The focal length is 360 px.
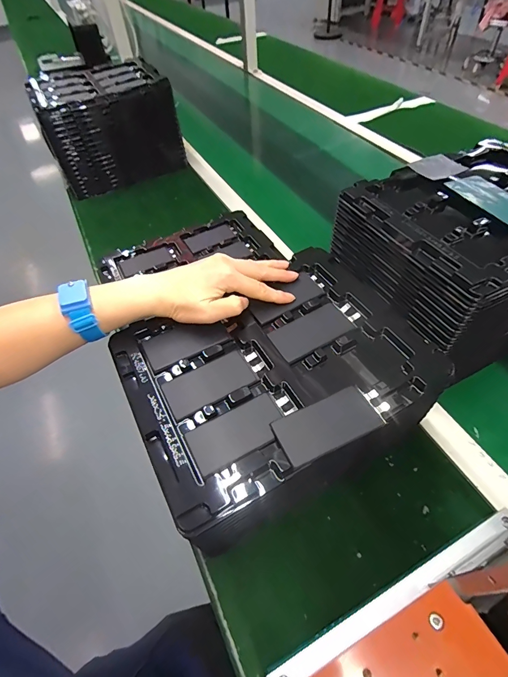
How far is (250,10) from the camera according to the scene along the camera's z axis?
118.0 centimetres

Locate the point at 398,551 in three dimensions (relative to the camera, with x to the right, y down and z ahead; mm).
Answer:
(146, 216, 359)

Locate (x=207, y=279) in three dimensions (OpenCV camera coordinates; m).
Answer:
(-0.047, -0.060, 0.359)

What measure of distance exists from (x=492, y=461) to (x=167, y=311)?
397 millimetres

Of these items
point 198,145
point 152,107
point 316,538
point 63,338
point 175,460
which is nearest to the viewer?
point 175,460

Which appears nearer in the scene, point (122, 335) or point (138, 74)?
point (122, 335)

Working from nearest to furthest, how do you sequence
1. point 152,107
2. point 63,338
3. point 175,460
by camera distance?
point 175,460, point 63,338, point 152,107

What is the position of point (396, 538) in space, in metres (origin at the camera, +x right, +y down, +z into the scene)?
(0.147, 0.207, 0.367)

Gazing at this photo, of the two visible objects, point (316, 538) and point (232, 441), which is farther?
point (316, 538)

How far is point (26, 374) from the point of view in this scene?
0.349 meters

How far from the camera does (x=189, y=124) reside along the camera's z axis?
1139 mm

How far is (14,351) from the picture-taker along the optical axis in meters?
0.323

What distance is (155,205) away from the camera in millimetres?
757

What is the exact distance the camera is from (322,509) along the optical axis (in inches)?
15.21

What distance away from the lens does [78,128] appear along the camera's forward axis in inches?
28.19

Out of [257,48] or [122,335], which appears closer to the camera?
[122,335]

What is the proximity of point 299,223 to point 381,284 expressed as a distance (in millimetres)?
880

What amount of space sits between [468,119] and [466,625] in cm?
116.0

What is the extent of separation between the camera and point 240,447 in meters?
0.296

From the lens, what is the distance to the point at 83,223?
0.772m

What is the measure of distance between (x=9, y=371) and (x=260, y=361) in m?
0.237

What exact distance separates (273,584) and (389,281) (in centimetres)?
34.7

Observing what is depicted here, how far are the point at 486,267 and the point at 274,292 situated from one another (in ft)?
0.662
